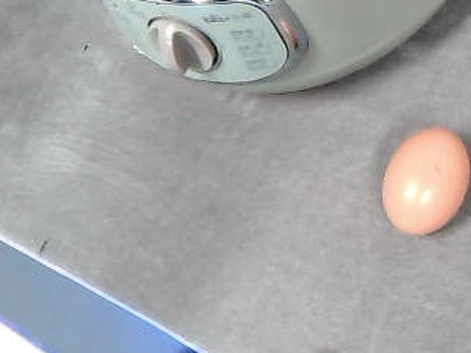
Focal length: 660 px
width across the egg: 43 millimetres
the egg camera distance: 342 millimetres
